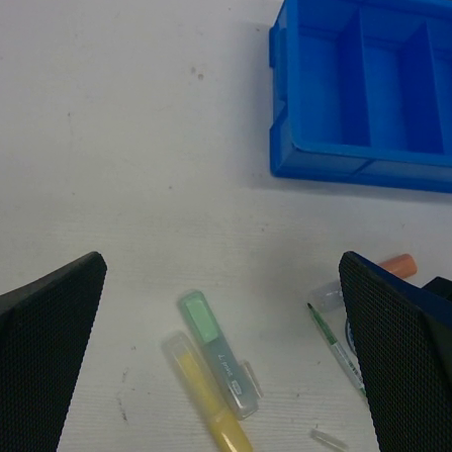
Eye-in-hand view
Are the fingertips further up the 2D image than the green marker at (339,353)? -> yes
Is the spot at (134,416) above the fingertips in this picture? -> no
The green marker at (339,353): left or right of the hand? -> right
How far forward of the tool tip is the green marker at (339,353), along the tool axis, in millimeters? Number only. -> 71
